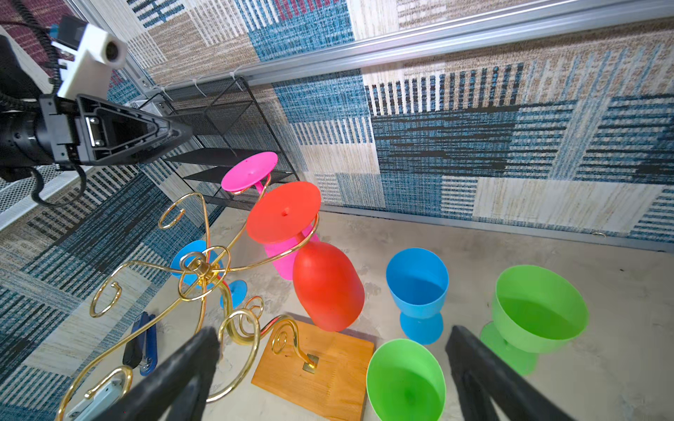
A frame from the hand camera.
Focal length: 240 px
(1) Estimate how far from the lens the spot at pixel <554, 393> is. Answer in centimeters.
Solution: about 33.6cm
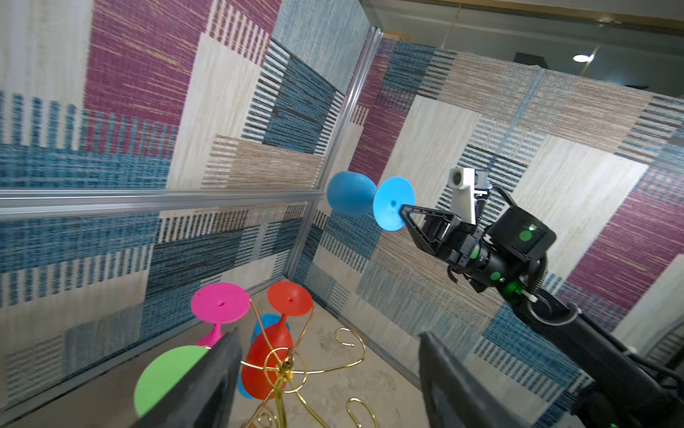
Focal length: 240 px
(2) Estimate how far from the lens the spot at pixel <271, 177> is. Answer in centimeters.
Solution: about 73.8cm
